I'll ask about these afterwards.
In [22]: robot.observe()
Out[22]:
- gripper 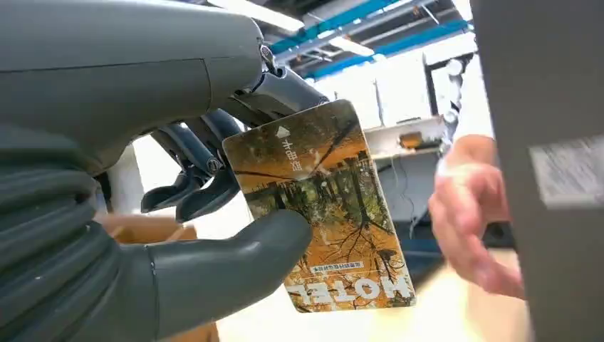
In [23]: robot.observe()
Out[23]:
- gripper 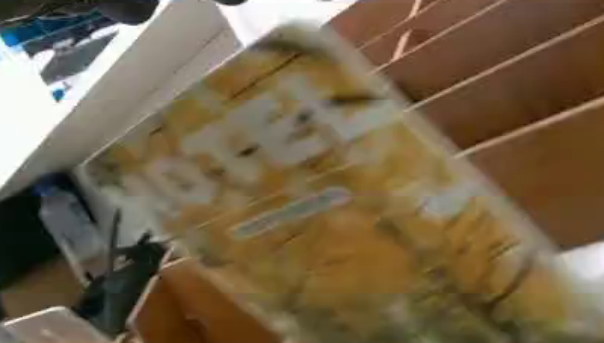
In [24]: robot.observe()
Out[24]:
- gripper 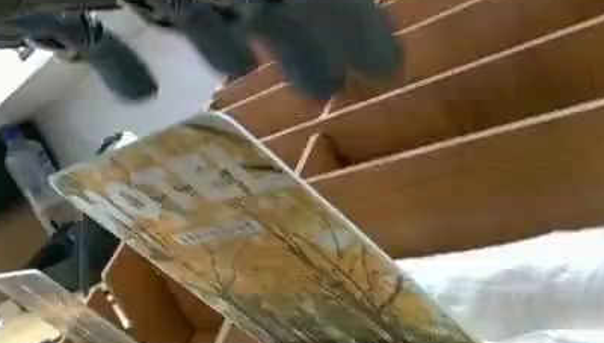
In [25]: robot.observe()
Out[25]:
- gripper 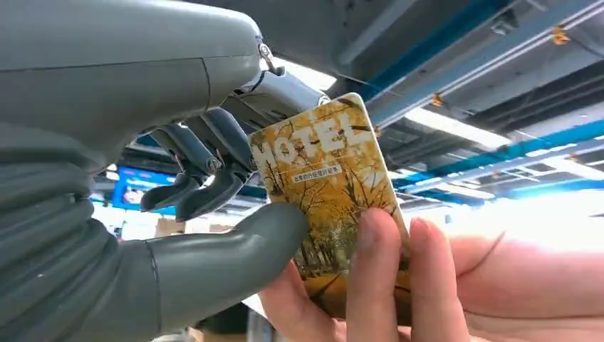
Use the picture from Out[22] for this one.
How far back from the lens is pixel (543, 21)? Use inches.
4.8 in

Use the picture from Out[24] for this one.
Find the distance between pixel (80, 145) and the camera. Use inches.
36.1 in

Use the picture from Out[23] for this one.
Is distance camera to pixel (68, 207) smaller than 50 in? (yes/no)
Yes

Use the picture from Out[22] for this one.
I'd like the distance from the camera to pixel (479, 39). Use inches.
5.3 in

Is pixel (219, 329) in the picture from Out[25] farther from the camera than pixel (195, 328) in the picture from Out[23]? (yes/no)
Yes

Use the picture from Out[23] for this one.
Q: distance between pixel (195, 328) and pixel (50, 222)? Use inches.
30.8 in

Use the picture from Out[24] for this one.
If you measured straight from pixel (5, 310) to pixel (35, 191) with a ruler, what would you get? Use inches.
8.1 in

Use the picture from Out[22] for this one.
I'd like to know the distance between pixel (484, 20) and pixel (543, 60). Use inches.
1.1 in

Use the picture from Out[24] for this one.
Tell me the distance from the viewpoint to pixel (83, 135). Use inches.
35.5 in

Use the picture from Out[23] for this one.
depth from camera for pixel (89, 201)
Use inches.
36.7 in

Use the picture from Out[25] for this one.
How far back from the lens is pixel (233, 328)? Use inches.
32.6 in

